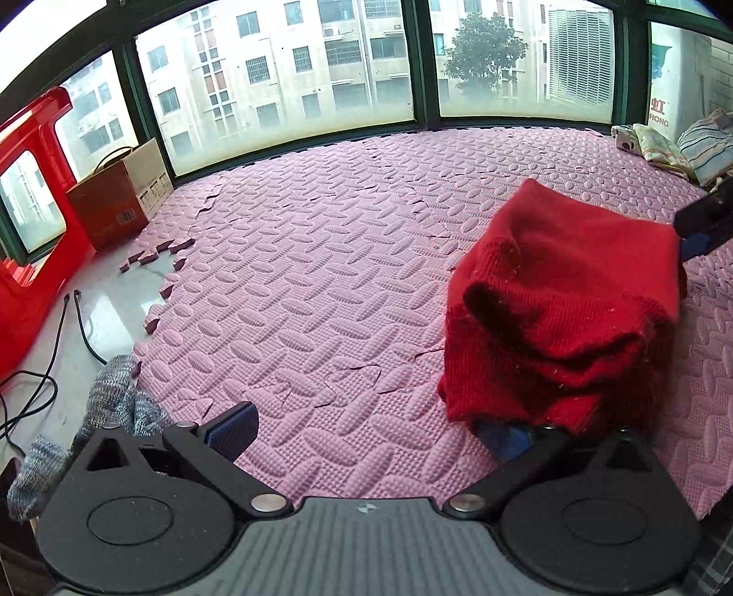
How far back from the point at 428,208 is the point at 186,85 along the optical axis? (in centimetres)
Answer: 15.6 cm
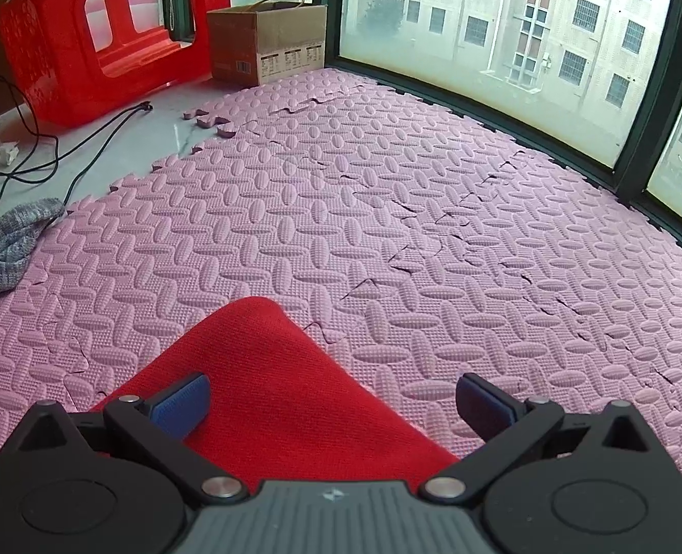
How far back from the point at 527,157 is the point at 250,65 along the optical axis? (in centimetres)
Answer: 10.2 cm
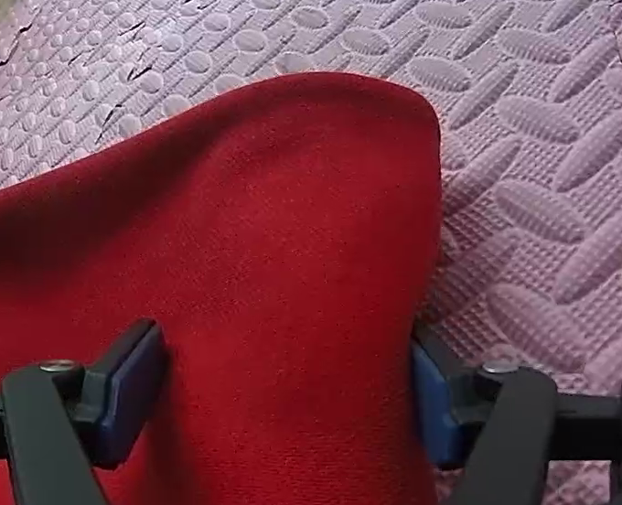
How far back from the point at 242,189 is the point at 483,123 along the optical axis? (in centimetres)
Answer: 5.2 cm
